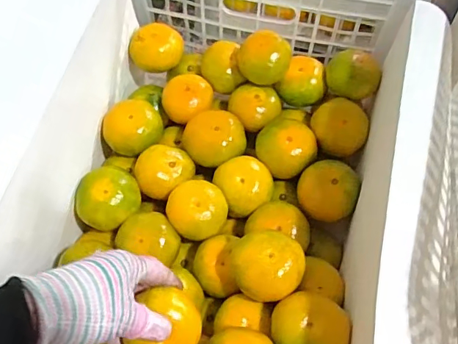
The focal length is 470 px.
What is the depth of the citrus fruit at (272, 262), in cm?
45.0
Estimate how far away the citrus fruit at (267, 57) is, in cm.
56.9
